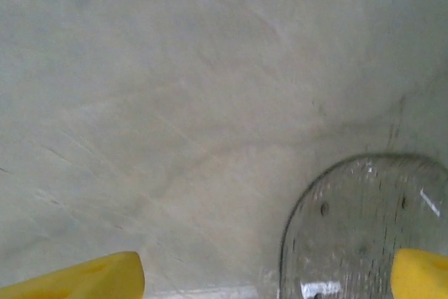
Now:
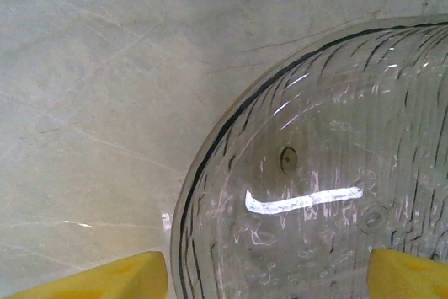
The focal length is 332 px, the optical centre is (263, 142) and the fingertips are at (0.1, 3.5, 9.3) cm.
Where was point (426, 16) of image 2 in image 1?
[388, 150]
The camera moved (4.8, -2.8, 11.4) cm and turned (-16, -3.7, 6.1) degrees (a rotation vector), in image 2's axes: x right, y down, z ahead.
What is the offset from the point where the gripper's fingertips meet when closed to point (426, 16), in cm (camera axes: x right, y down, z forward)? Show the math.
In image 1: (388, 150)
Lens distortion: small, but the shift is too small to rely on once the turn is undone
Depth by eye ≈ 10.1 cm
Right of the camera = (x − centre x) × depth ÷ focal length = (426 − 263) × 10.1 ÷ 332 = 5.0 cm
Down from the camera = (y − centre y) × depth ÷ focal length = (16 − 142) × 10.1 ÷ 332 = -3.8 cm
From the fingertips = (right, down, depth) − fingertips = (5.0, -3.8, 10.1) − (0.1, 3.5, 9.3) = (4.9, -7.3, 0.8) cm
Would the fingertips close on that exact spot? no
